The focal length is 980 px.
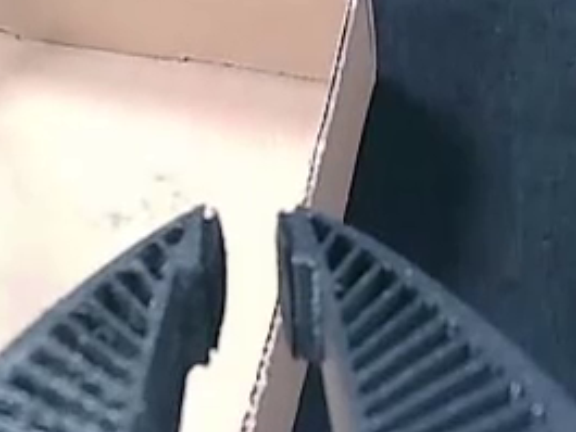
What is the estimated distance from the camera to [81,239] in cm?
22.1

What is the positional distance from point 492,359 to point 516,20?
156 mm

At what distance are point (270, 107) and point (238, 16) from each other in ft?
0.076

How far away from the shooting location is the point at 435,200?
0.227 m

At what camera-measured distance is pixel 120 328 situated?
10.7 cm

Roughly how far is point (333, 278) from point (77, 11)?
0.147 metres

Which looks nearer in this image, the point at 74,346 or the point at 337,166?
the point at 74,346

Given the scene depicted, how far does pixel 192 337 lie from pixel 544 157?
13.0cm

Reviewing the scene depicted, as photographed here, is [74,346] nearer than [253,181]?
Yes

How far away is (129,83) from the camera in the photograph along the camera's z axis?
9.32 inches

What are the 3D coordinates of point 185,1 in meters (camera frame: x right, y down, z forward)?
(-0.023, -0.048, 0.220)

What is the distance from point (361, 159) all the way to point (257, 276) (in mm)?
41

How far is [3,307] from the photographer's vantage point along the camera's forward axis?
217mm

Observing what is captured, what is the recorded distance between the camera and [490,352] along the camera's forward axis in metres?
0.104

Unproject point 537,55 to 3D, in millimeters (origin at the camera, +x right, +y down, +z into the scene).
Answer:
(61, -39, 237)

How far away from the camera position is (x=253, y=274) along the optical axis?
8.32 inches

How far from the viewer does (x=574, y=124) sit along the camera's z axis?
0.228 m

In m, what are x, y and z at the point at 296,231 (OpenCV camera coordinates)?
(0.001, 0.002, 0.129)

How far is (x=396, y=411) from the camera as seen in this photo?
0.098 meters

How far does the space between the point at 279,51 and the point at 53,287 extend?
7.1 centimetres
